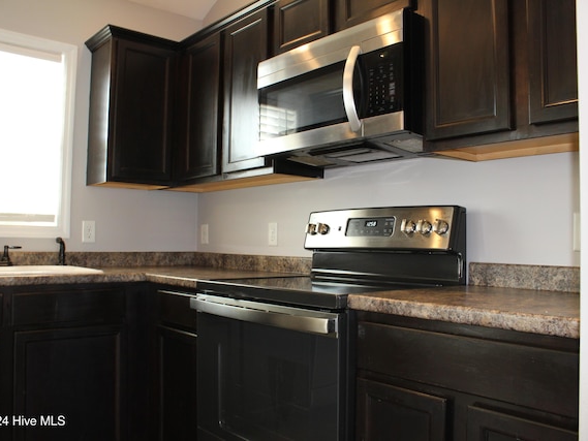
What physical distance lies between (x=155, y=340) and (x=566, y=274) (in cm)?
169

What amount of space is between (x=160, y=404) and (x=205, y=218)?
1227mm

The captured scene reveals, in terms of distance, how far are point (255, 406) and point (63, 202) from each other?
68.5 inches

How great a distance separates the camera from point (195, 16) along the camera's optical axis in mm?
3297

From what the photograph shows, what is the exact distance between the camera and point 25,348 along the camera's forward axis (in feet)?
6.90

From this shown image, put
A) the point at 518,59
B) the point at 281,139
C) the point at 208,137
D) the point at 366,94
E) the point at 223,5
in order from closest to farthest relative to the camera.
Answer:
the point at 518,59, the point at 366,94, the point at 281,139, the point at 208,137, the point at 223,5

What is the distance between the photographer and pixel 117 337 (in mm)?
2330

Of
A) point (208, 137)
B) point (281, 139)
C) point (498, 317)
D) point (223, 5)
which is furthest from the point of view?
point (223, 5)

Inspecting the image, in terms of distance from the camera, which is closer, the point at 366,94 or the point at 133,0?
the point at 366,94

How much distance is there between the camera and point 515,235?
1.71 metres

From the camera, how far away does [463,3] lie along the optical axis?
156cm

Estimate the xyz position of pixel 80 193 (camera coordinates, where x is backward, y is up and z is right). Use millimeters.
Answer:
(-2887, 148, -1176)

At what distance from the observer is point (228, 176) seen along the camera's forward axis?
8.17ft

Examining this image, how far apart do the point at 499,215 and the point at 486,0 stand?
0.69 m

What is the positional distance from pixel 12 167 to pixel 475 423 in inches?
99.7

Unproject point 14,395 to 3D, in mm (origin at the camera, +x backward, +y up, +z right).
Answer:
(-2077, -690, -1102)

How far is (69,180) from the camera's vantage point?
2.85m

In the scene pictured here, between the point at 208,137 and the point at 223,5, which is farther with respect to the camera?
the point at 223,5

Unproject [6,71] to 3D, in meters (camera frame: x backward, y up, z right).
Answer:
(-2.71, 0.77, -1.48)

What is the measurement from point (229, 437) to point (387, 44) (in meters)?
1.42

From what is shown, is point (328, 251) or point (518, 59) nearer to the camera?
point (518, 59)

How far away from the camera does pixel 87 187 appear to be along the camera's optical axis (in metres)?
2.91

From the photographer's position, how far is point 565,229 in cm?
159
